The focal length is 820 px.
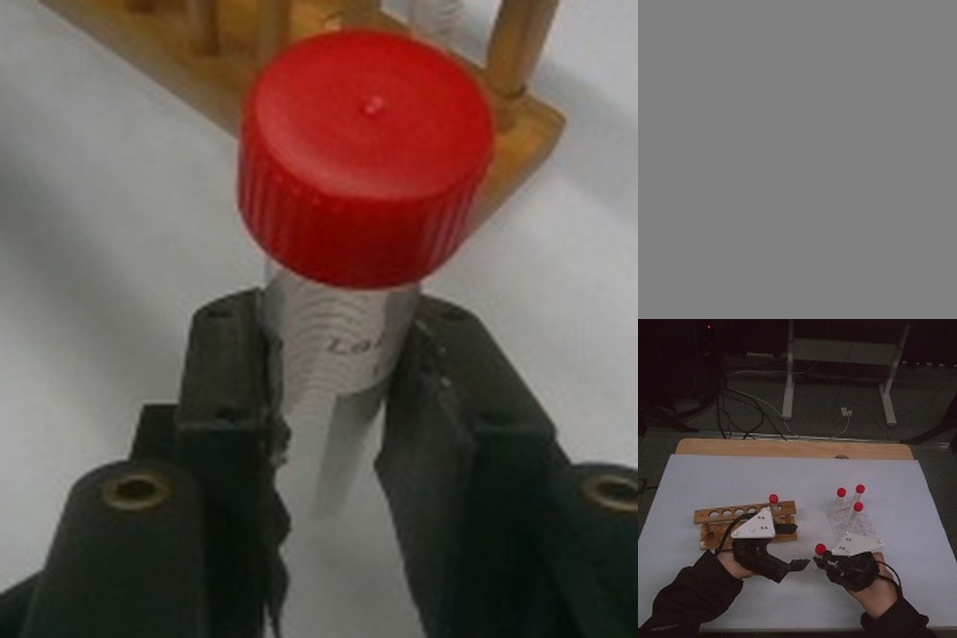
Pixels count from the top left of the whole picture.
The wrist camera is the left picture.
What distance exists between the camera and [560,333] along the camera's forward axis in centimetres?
23.5

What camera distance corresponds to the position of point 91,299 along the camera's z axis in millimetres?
227

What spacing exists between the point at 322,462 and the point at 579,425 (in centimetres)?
14.1

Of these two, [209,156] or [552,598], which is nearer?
[552,598]

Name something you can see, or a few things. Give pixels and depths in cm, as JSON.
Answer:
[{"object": "cap", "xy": [368, 156], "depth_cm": 5.3}]

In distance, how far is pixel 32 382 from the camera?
0.21 meters

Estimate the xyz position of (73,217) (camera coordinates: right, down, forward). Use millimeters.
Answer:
(-74, -31, 243)

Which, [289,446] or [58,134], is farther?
[58,134]

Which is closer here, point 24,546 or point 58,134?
point 24,546

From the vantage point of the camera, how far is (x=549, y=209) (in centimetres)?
26.0

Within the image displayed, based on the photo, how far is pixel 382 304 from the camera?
0.234ft

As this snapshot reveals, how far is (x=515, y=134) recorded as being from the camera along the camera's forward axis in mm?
254

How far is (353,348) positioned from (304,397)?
11mm

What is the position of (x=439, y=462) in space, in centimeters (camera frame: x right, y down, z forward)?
(1.1, 1.4, 8.0)

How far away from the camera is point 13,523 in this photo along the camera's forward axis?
0.19 meters

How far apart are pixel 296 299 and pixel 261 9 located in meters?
0.18

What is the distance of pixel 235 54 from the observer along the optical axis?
0.867 ft
